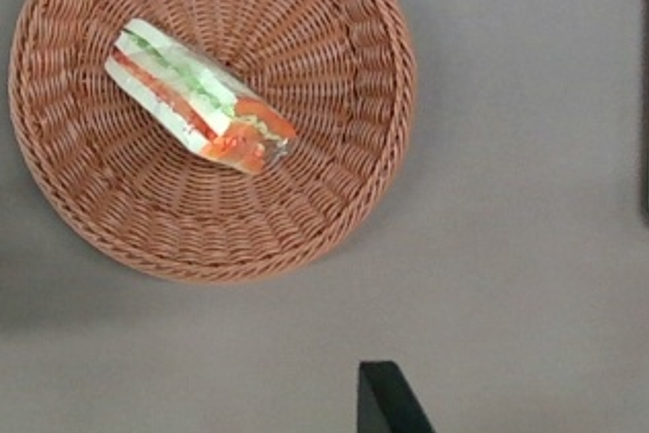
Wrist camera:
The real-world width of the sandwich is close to 5.3 cm.
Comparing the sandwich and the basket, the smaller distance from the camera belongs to the sandwich.
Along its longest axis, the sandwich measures 14.9 cm.
